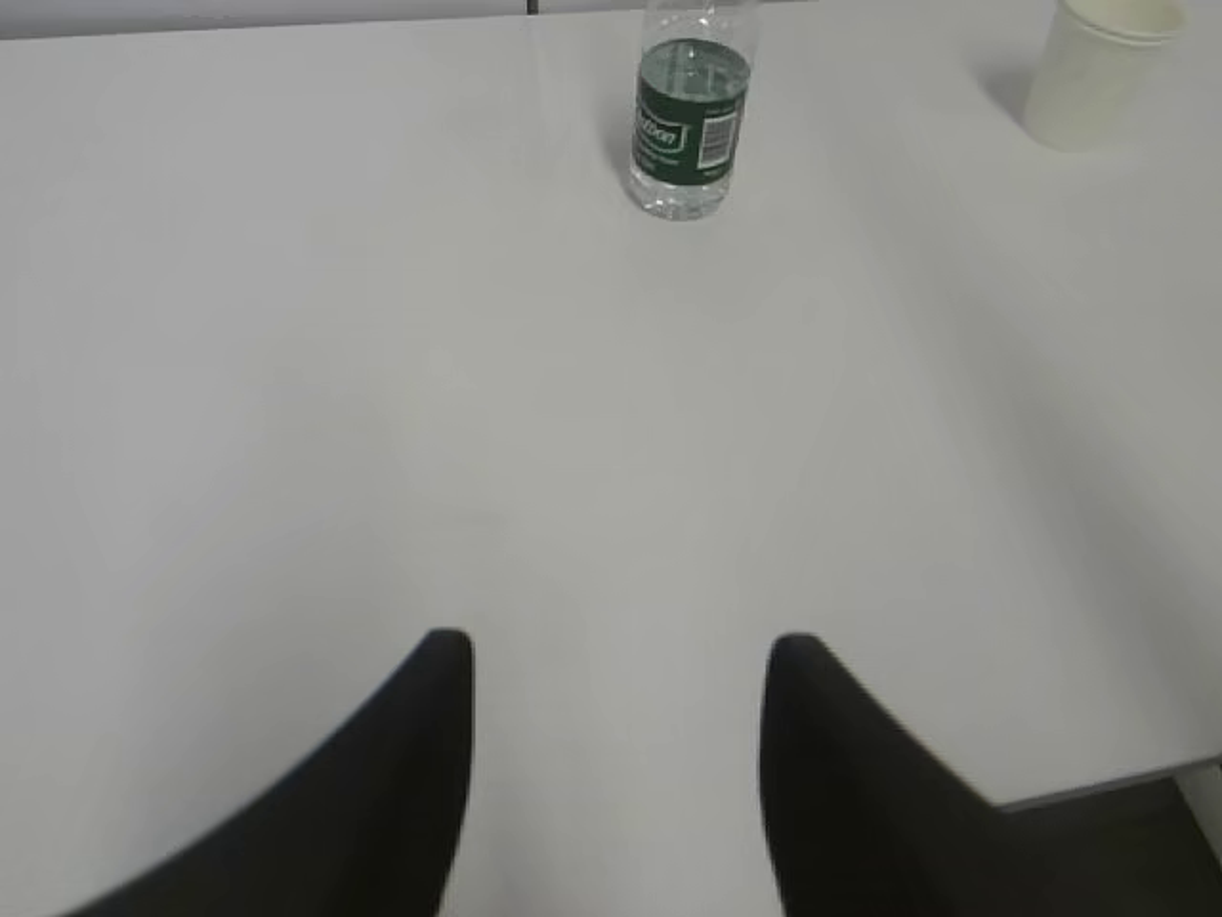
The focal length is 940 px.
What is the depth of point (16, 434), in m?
0.40
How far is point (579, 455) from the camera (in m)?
0.41
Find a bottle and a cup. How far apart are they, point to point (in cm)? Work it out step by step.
Bottle: pixel (697, 46), depth ≈ 41.0 cm
Cup: pixel (1104, 42), depth ≈ 51.3 cm
Gap across the image ≈ 23.3 cm
Depth gap = 51.3 - 41.0 = 10.3 cm
Total distance = √(gap across the image² + depth gap²) = √(23.3² + 10.3²) = 25.5 cm
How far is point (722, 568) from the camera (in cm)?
37.9
